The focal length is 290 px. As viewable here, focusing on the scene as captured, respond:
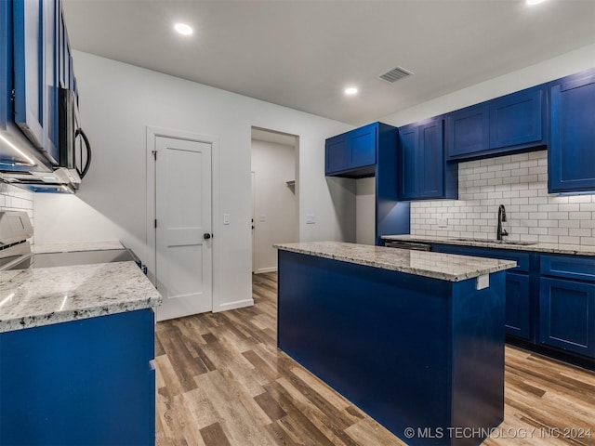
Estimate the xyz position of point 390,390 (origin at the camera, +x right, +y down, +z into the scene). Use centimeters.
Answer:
(52, 95, 163)

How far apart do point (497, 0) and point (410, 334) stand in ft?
8.17

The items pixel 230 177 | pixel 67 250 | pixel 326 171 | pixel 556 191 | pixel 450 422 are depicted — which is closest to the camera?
pixel 450 422

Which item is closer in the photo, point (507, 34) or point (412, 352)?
point (412, 352)

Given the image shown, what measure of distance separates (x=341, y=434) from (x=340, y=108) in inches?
157

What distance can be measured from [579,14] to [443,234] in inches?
95.1

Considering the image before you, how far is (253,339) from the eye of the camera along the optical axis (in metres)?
2.82

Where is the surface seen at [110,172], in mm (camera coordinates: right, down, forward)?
(-1938, -524, 2967)

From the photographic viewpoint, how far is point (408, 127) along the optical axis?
12.8ft

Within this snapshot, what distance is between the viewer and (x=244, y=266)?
3.85 m

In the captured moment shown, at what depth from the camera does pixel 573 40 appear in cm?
263

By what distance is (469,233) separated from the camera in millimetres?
3592

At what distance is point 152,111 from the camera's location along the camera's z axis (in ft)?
10.5

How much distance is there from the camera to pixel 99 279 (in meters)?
1.18

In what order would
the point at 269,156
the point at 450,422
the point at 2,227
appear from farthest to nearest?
1. the point at 269,156
2. the point at 2,227
3. the point at 450,422

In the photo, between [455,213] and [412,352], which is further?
[455,213]

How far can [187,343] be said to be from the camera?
8.96ft

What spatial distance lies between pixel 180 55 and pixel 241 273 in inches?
101

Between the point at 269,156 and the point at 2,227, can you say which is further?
the point at 269,156

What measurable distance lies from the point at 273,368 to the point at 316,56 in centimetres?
294

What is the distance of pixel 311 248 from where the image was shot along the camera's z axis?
2236 mm

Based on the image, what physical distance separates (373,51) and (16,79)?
2889 millimetres

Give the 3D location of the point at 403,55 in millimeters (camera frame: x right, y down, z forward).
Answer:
(1062, -1690, 2887)
